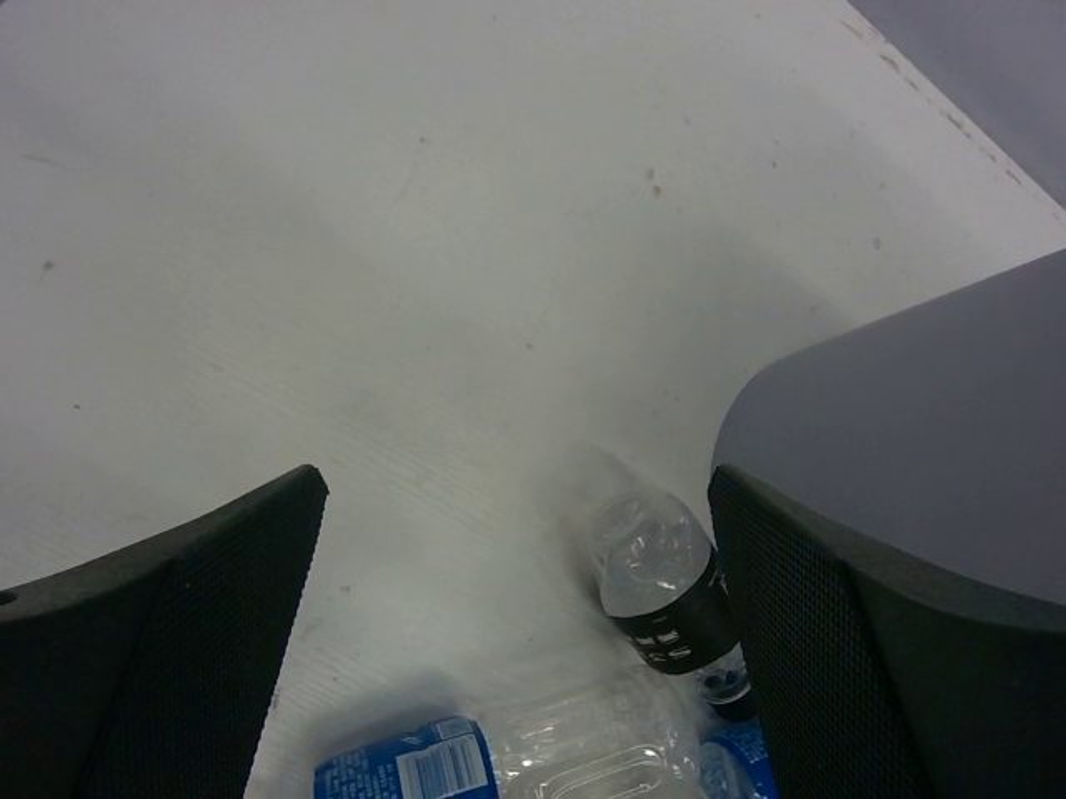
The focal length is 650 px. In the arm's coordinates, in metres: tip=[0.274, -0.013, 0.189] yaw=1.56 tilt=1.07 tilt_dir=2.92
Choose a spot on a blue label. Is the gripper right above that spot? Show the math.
Blue label: at (438, 761)
Where the gripper would land: (391, 522)
Gap right in the image ≈ 0.017 m
Gap up in the image ≈ -0.097 m
Image right, in the arm's axes = (cos(yaw), sin(yaw)) = (cos(1.56), sin(1.56)) = (0.011, 1.000)
Image up, in the arm's axes = (-sin(yaw), cos(yaw)) = (-1.000, 0.011)
Move = gap right × image right + gap up × image up = 0.017 × (0.011, 1.000) + (-0.097) × (-1.000, 0.011) = (0.097, 0.016) m
Target = tip + move = (0.274, -0.013) + (0.097, 0.016) = (0.371, 0.003) m
Length of the move = √(0.097² + 0.016²) = 0.098 m
Lined up (within 0.02 m)? 0.098 ≥ 0.02, so no
